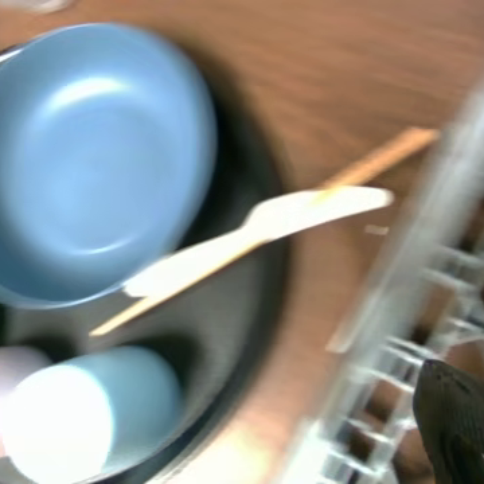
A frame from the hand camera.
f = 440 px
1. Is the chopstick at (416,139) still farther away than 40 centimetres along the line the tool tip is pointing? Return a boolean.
False
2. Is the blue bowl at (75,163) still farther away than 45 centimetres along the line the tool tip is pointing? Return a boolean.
False
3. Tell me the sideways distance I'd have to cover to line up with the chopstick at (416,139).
Right: 14.5 centimetres
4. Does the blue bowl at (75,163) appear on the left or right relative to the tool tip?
Left
